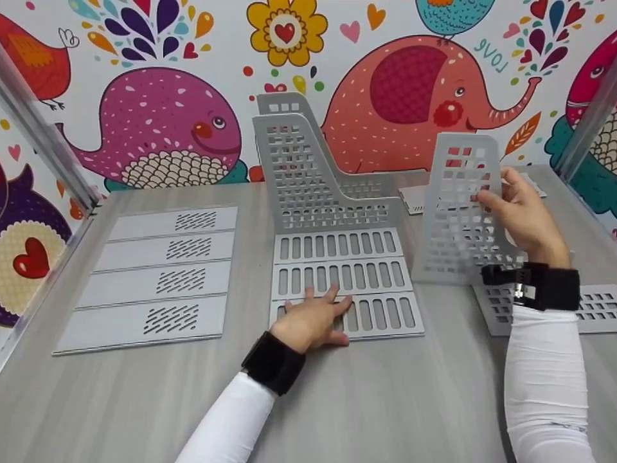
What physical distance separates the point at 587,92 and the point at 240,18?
0.74 metres

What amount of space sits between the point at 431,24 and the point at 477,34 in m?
0.10

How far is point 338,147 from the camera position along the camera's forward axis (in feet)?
2.56

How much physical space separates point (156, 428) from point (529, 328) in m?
0.52

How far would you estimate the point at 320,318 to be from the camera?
476mm

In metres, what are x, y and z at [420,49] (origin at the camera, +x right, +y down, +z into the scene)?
(0.218, -0.352, 0.631)

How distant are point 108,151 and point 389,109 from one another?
637mm

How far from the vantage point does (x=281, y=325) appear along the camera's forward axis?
0.45m

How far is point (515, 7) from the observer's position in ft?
1.91

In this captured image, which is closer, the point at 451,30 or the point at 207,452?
the point at 207,452

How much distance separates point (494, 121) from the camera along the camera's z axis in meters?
0.73

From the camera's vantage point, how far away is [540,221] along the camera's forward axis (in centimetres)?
42.2

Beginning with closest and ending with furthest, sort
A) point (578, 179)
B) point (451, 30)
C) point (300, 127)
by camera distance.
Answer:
1. point (300, 127)
2. point (451, 30)
3. point (578, 179)

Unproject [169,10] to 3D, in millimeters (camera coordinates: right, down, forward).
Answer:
(-239, -381, 589)

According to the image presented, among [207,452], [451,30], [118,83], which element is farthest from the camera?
[118,83]

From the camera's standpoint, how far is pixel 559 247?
0.41 metres

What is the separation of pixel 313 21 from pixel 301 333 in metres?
0.53

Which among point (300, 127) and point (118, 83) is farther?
point (118, 83)

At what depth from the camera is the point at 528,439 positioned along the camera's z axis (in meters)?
0.38

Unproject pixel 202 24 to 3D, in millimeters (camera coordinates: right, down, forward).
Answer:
(-188, -367, 604)

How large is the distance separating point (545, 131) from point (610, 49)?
0.18 metres

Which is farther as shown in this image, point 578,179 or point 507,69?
point 578,179

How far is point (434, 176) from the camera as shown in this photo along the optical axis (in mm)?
489
